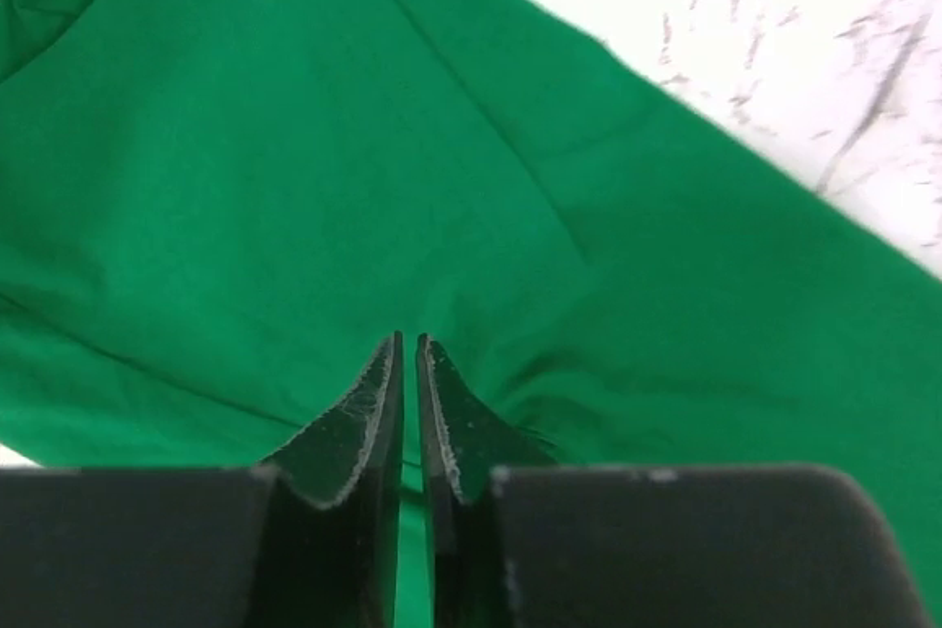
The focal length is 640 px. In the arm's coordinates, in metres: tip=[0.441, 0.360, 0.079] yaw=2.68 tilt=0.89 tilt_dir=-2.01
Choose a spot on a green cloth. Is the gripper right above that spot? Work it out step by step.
Green cloth: at (227, 150)
Where the gripper would land: (409, 354)
Offset right in the picture ≈ -0.059 m
Offset up in the picture ≈ 0.059 m
Picture right, in the arm's axes = (cos(yaw), sin(yaw)) = (cos(2.68), sin(2.68)) = (-0.895, 0.445)
Picture up, in the arm's axes = (-sin(yaw), cos(yaw)) = (-0.445, -0.895)
Move = offset right · picture right + offset up · picture up = -0.059 · (-0.895, 0.445) + 0.059 · (-0.445, -0.895) = (0.027, -0.079) m
Goal = tip + move = (0.441, 0.360) + (0.027, -0.079) = (0.468, 0.281) m
Length of the move = √(0.027² + (-0.079)²) = 0.083 m
Lined up (within 0.02 m)? 0.083 ≥ 0.02, so no
